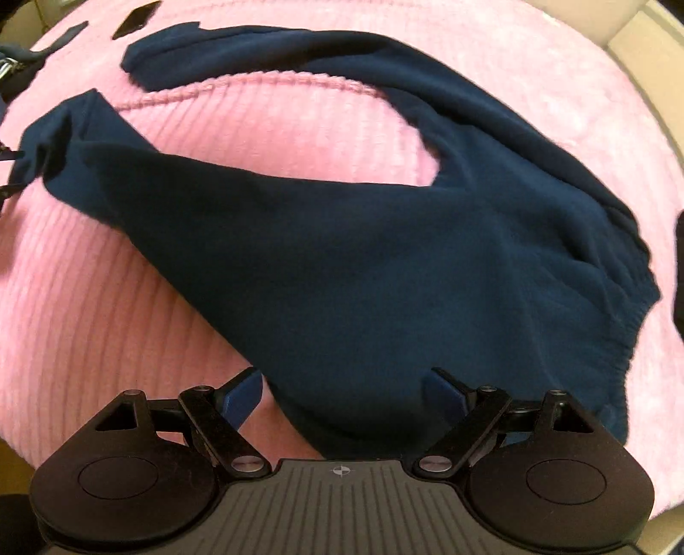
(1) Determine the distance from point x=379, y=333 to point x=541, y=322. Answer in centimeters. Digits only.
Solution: 13.1
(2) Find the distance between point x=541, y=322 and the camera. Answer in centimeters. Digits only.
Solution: 21.7
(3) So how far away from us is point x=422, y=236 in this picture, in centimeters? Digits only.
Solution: 22.1
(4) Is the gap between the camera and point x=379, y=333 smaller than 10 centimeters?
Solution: No
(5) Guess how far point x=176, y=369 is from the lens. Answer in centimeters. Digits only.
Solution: 18.4
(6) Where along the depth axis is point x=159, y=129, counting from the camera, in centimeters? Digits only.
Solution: 25.6
